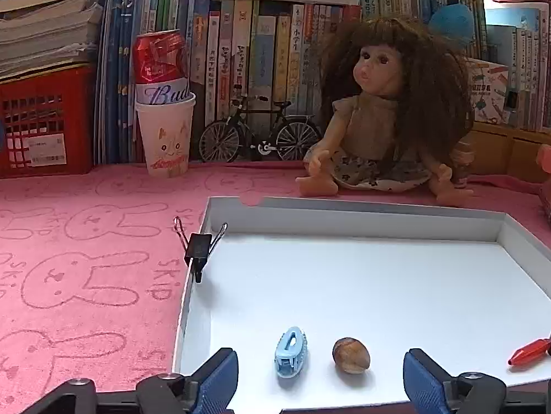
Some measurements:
width of the brown nut seen at (349, 353)? Give it in centimeters. Just the number.
2.0
Which is the more faraway one, the blue clip seen at (290, 353) or the pink cloth seen at (63, 283)?
pink cloth
Which has more distance from the camera: the brown nut seen at (349, 353) or the doll seen at (392, 81)?
doll
